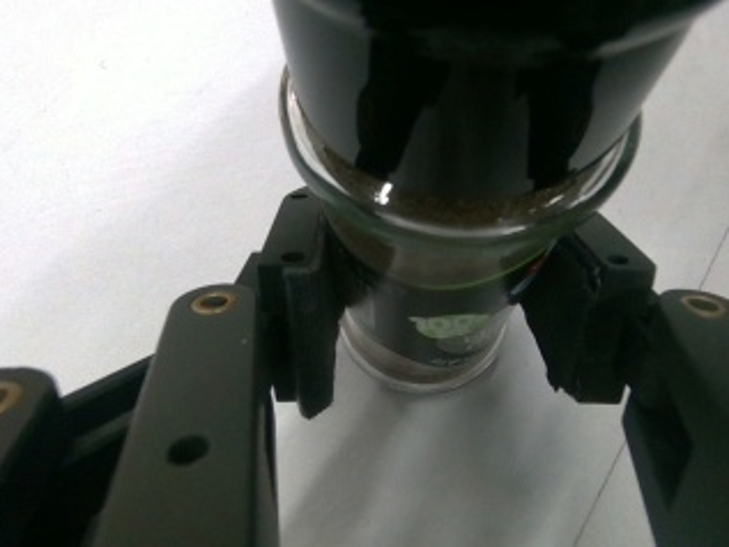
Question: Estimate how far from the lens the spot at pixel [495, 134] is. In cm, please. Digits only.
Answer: 3.6

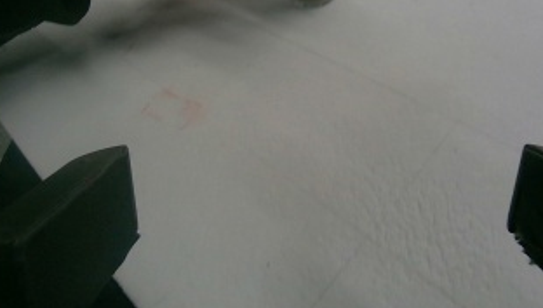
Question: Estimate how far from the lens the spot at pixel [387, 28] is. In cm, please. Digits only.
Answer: 27.8

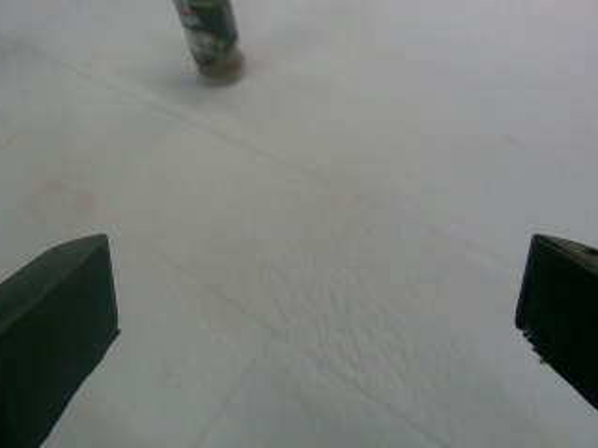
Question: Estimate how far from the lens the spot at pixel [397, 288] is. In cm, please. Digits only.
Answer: 20.5

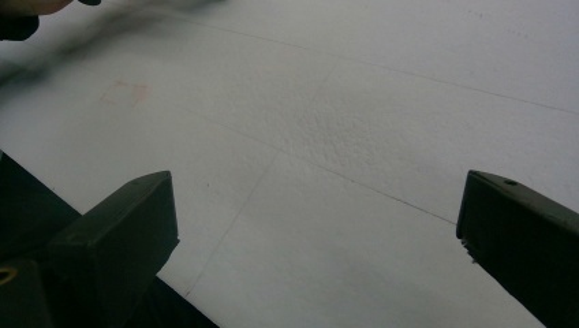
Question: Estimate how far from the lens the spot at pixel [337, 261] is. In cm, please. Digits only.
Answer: 16.4

